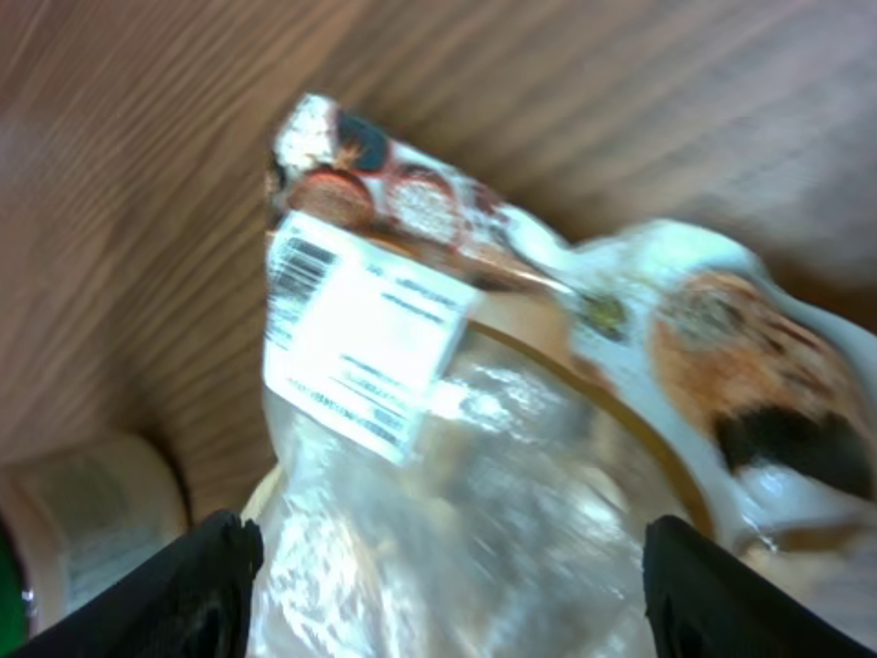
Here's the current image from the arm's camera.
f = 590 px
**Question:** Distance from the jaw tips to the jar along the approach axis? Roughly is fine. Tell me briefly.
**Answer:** Roughly 0.07 m.

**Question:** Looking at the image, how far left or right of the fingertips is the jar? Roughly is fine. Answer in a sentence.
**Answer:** I'd say 0.15 m left.

